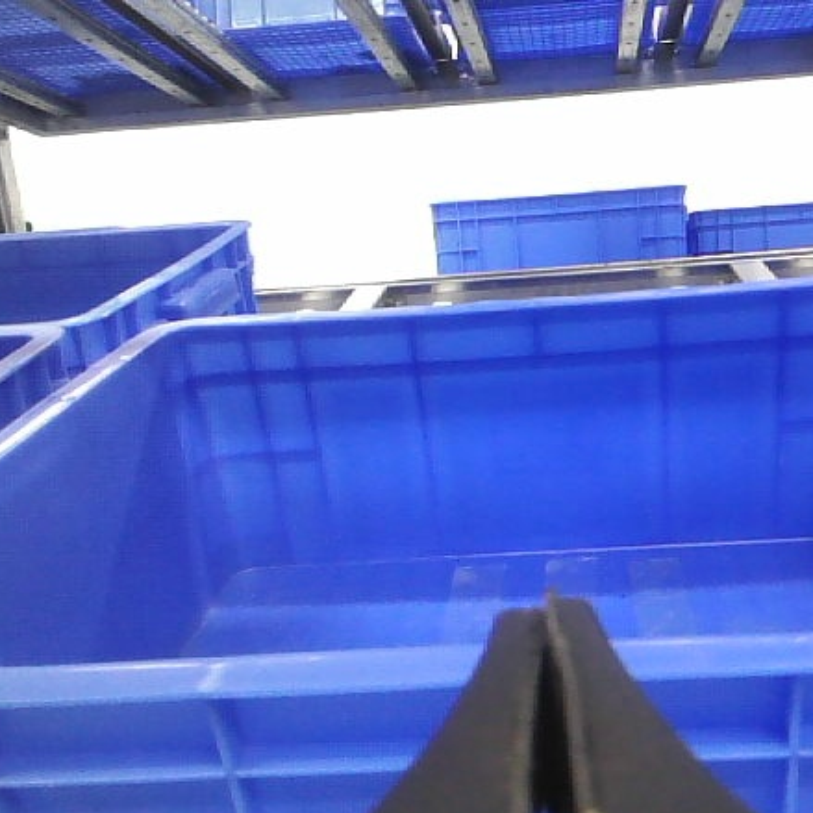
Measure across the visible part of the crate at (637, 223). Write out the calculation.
Actual span ≈ 41.8 cm
Edges: (436, 239), (683, 221)
Span in the image = √((683 - 436)² + (239 - 221)²) = 248 px
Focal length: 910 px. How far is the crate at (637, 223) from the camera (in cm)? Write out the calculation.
Depth = focal length · actual span / span in the image = 910 · 41.8 / 248 = 153.4 cm
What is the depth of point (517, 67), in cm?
204.9
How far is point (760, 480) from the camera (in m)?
0.535
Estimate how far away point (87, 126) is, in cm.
212.3
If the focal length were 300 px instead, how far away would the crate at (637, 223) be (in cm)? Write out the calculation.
Depth = focal length · actual span / span in the image = 300 · 41.8 / 248 = 50.6 cm
